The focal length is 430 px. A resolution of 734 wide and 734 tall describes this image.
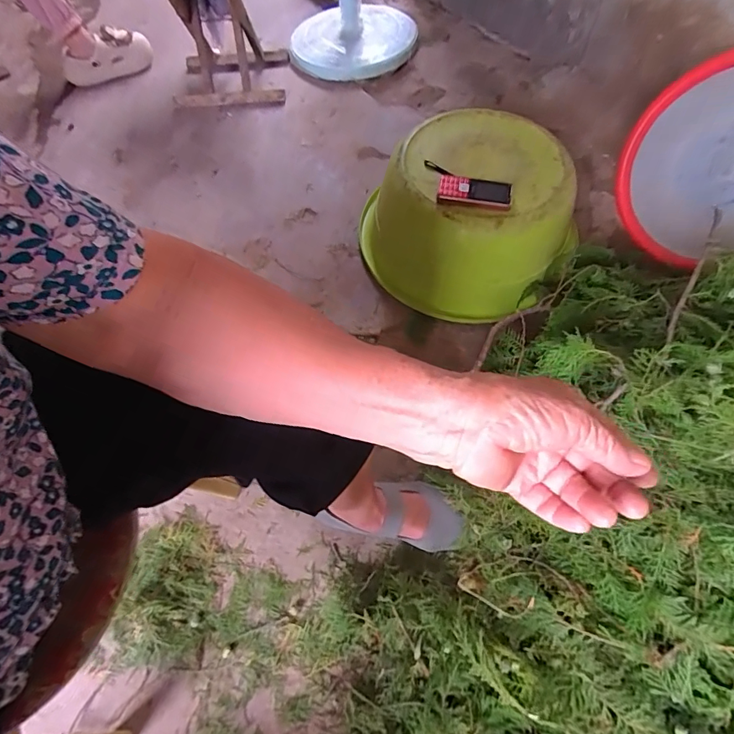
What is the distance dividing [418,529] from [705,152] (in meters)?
0.899

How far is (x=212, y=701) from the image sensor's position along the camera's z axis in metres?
0.576

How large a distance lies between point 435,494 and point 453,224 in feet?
1.417

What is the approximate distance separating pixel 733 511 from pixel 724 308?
1.012ft

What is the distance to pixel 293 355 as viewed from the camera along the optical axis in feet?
0.832

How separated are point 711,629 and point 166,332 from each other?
0.573m

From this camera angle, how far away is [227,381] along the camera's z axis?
0.263 m

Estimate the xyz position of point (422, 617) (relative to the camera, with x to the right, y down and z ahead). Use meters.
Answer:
(0.071, 0.317, 0.569)

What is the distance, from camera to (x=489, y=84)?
3.899 ft

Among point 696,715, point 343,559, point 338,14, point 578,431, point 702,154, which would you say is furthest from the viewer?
point 338,14

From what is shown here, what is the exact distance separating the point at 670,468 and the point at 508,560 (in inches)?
8.87

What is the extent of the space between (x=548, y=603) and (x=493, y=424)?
0.396 m

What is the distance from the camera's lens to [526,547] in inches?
22.36

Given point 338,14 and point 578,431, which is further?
point 338,14

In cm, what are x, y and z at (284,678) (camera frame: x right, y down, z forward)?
(-10.8, 40.4, 58.5)

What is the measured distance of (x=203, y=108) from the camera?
1124 mm

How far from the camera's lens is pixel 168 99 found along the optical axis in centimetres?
116.3

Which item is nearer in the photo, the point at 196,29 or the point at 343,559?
the point at 343,559

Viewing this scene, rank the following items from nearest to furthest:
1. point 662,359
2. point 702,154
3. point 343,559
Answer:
point 662,359 → point 343,559 → point 702,154

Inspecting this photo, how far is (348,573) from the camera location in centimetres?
63.9

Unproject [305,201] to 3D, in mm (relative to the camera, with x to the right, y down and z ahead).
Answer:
(-143, -388, 992)

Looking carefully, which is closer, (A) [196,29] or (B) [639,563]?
(B) [639,563]

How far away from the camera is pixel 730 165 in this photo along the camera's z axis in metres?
0.818
